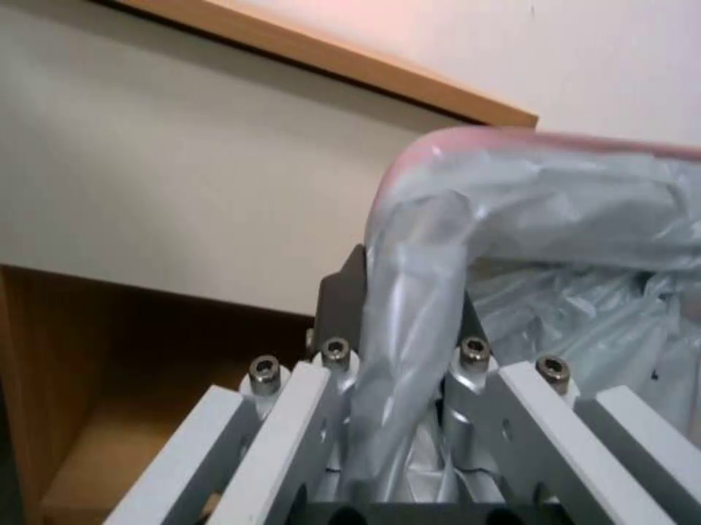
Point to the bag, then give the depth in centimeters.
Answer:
[548,219], 11.4 centimeters

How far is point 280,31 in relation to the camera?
212 mm

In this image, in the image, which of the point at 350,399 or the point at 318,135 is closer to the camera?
the point at 350,399

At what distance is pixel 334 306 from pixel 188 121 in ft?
0.576

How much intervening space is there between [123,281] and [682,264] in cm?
32.1

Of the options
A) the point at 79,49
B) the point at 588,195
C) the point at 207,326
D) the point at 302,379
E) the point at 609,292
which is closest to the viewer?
the point at 302,379

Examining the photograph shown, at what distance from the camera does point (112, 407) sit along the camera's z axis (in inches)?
17.35

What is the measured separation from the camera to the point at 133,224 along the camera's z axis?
250mm

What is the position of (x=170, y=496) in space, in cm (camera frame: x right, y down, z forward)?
(-3.2, 3.1, 6.3)

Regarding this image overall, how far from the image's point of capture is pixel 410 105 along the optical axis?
0.803ft

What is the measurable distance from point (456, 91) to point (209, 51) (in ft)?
0.521

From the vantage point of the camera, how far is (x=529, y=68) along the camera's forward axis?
1.903ft

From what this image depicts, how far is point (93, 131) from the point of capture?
22.6cm

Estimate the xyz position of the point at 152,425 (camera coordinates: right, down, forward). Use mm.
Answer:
(-244, 151, 438)

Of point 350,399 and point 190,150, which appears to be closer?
point 350,399

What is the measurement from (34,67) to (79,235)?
82 millimetres

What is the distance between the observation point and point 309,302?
293mm

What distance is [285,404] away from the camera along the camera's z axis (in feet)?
0.256
